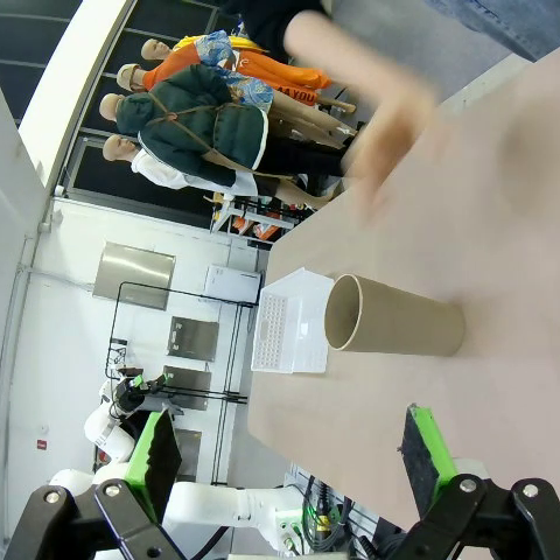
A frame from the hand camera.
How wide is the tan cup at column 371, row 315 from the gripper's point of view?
about 2.8 inches
